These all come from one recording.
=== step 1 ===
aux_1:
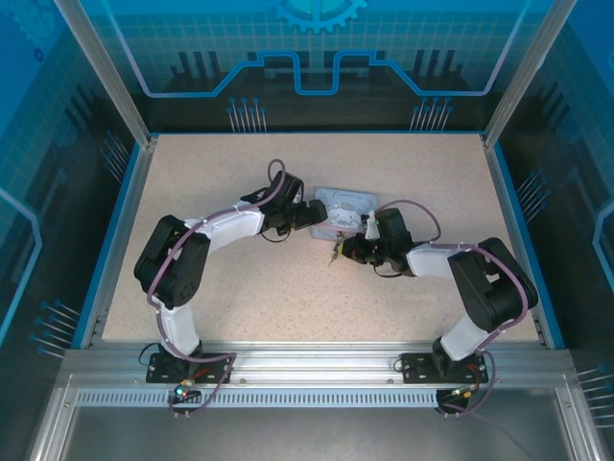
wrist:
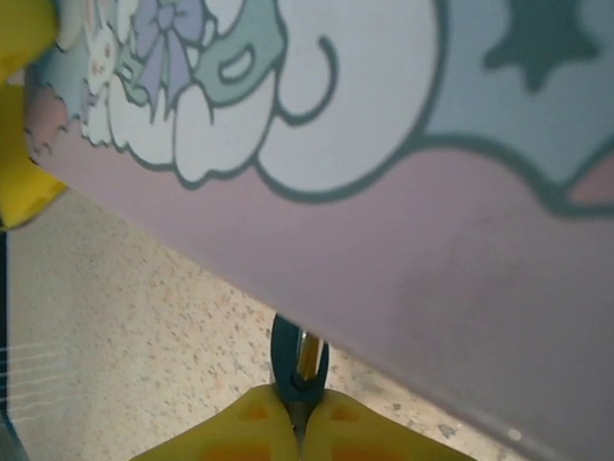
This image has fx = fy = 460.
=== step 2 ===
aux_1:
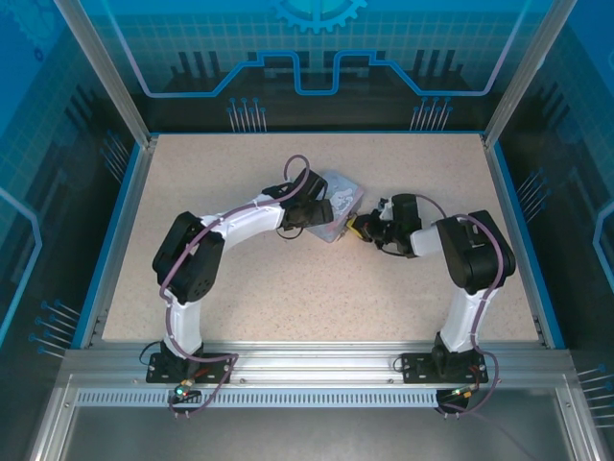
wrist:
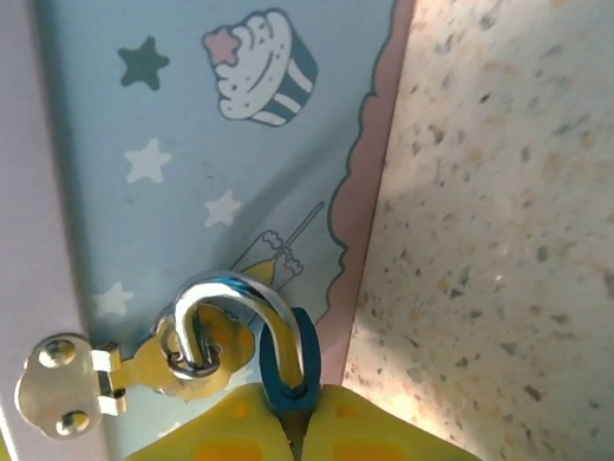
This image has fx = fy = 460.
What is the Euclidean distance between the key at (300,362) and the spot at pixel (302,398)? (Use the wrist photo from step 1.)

6 millimeters

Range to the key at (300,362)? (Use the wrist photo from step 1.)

87 millimeters

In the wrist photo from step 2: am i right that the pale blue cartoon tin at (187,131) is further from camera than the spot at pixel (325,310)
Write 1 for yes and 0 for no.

0

